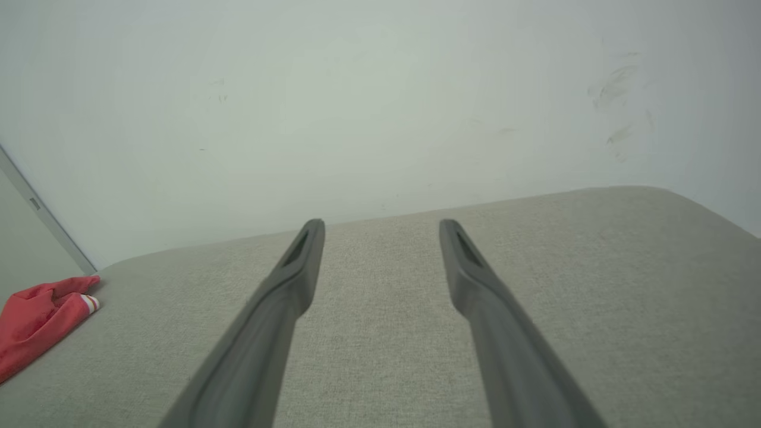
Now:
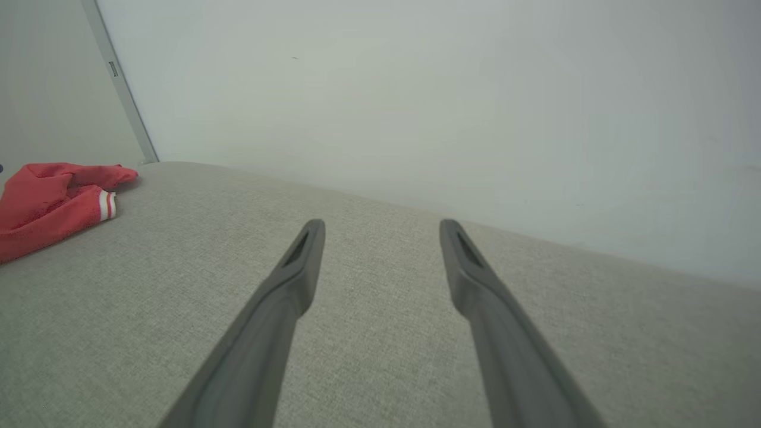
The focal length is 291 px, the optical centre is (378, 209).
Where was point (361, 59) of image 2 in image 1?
[251, 136]
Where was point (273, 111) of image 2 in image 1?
[196, 193]
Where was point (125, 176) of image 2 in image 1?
[92, 280]
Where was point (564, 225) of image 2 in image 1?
[428, 201]
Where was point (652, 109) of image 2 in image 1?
[439, 114]
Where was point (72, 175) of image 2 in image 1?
[53, 290]
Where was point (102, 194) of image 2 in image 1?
[82, 296]
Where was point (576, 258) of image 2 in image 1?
[415, 216]
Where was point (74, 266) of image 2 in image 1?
[88, 343]
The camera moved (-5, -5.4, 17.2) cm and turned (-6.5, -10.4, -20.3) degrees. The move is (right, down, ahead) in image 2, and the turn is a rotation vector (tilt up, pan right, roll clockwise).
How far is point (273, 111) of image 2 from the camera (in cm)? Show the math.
Match in image 1: (196, 193)
Lens distortion: small
Without the rotation = (196, 193) rotated by (6.5, 10.4, 20.3) degrees = (279, 113)
Parallax in x = 279 - 273 = 6 px, too small to triangulate
Depth: about 58.7 cm
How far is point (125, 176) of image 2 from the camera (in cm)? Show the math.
Match in image 1: (92, 280)
Lens distortion: too large to triangulate
Depth: about 40.4 cm
